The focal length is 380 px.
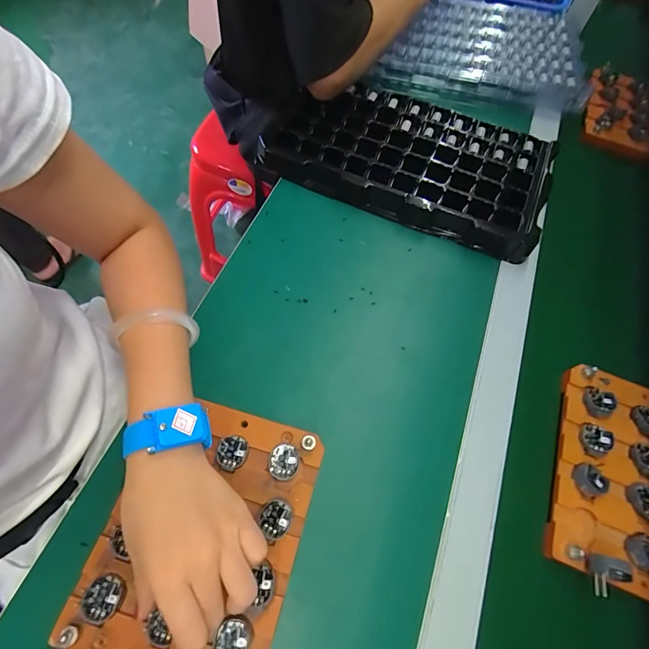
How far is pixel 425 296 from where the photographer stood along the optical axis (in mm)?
423

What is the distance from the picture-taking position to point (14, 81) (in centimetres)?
18.5

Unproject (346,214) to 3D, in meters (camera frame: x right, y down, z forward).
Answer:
(0.028, -0.138, 0.476)

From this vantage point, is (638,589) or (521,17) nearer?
(638,589)

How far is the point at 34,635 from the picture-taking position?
0.921ft

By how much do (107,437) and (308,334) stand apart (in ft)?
0.69

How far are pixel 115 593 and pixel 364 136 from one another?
541mm

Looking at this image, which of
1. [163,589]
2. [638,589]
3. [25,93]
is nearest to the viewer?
[25,93]

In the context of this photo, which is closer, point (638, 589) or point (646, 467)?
point (638, 589)

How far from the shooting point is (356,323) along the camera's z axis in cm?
41.3

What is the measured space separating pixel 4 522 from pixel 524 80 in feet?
2.56

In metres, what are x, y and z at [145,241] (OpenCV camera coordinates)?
(-0.147, -0.068, 0.312)

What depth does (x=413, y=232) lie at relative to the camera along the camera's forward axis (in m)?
0.47

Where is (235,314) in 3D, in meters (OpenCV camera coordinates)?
(-0.096, -0.010, 0.412)

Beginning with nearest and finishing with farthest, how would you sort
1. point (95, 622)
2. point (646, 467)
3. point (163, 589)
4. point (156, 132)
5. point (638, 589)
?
point (163, 589) < point (95, 622) < point (638, 589) < point (646, 467) < point (156, 132)

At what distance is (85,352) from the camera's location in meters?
0.33

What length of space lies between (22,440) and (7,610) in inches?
6.08

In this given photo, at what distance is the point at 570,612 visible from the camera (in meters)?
0.37

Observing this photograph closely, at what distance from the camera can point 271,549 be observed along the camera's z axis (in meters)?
0.30

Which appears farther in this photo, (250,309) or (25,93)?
(250,309)

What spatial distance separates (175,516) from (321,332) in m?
0.22

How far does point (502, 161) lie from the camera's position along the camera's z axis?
49.8cm

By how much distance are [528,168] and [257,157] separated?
354 millimetres
